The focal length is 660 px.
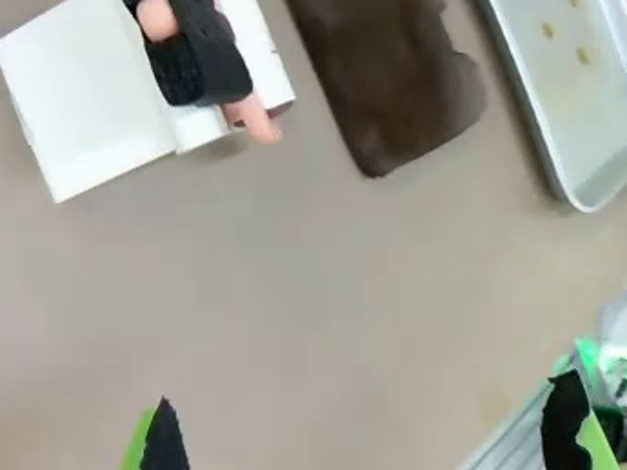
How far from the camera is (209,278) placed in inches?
16.52

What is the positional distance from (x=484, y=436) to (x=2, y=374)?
1.328ft

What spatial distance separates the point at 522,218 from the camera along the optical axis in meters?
0.61

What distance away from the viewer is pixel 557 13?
68.1 cm

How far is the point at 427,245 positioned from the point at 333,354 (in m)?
0.13

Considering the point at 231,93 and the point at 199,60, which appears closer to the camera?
the point at 199,60

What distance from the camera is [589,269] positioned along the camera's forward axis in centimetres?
66.8

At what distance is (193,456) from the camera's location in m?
0.40

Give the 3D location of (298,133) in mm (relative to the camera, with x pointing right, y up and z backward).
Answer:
(-10, 73, -468)

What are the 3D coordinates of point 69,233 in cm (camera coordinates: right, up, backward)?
(-14.2, 0.0, -36.8)

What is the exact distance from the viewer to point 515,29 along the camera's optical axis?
62.9 cm

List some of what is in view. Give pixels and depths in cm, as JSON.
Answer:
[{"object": "table", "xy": [326, 300], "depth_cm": 46.9}]

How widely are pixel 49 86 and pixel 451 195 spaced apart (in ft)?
1.12

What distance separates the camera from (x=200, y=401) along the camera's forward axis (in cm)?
40.8

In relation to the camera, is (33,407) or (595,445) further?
(33,407)

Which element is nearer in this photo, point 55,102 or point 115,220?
point 55,102

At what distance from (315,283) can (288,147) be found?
9.8 centimetres

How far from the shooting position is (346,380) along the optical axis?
0.47 meters
